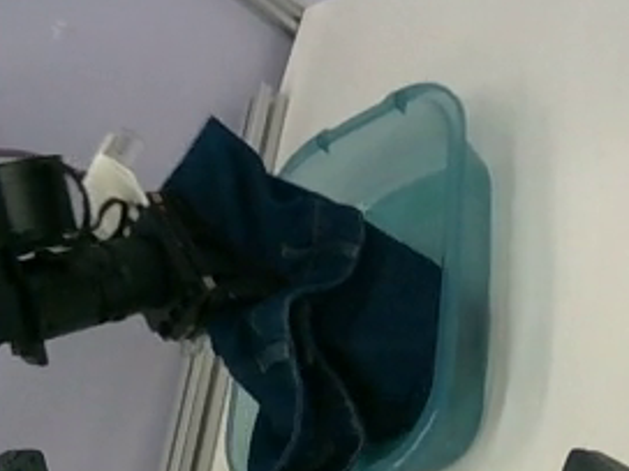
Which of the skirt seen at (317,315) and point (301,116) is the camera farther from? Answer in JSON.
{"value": "point (301,116)"}
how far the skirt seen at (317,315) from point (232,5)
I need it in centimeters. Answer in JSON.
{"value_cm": 61.9}
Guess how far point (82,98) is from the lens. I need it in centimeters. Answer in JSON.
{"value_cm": 100.8}
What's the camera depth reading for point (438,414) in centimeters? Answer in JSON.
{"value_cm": 63.8}
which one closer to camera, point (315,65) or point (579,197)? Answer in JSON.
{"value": "point (579,197)"}
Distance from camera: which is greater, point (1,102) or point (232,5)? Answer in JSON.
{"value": "point (232,5)"}
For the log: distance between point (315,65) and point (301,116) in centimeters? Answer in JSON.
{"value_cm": 7.3}
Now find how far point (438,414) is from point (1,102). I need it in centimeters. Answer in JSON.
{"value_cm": 57.1}
